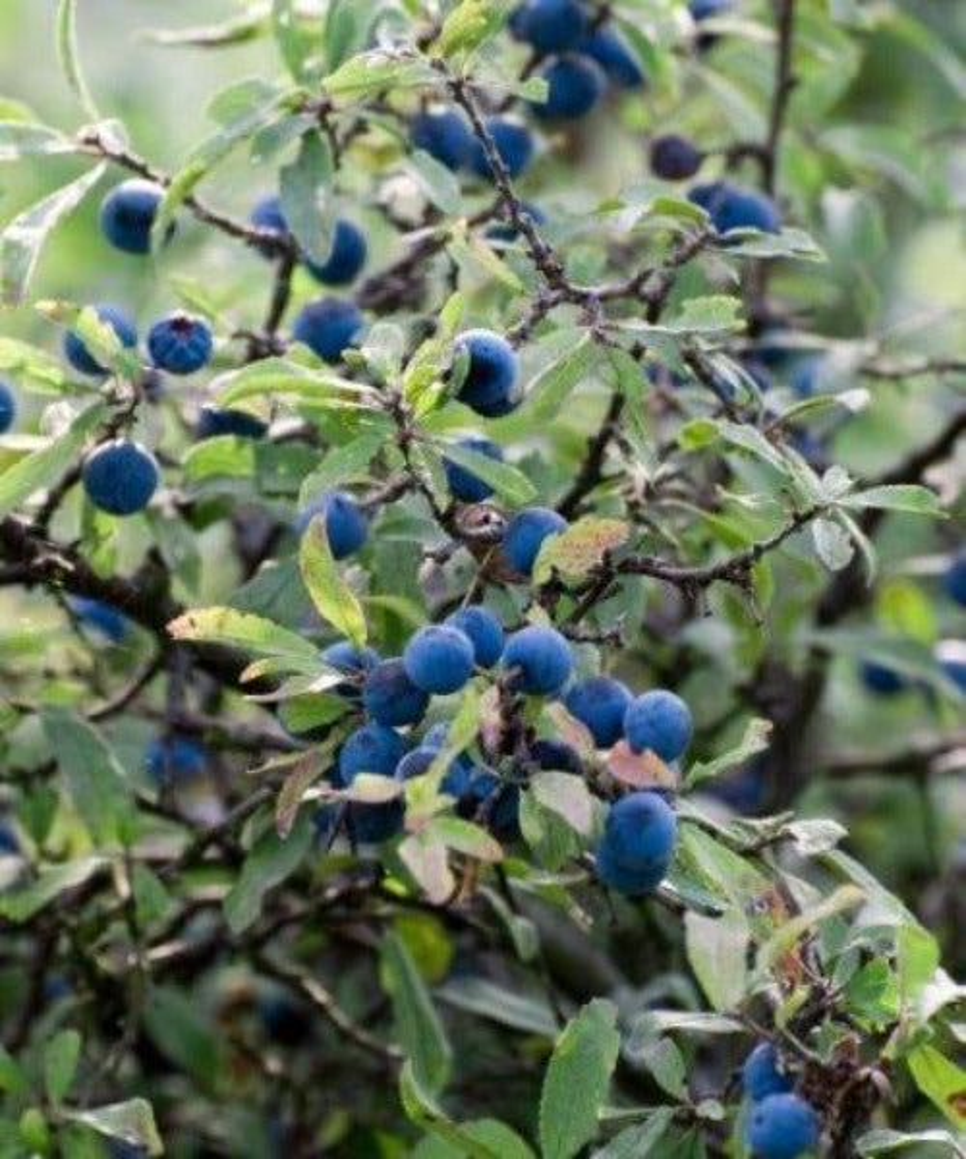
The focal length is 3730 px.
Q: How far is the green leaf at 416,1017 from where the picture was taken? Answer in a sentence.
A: Looking through the camera, the green leaf at 416,1017 is about 631 millimeters away.
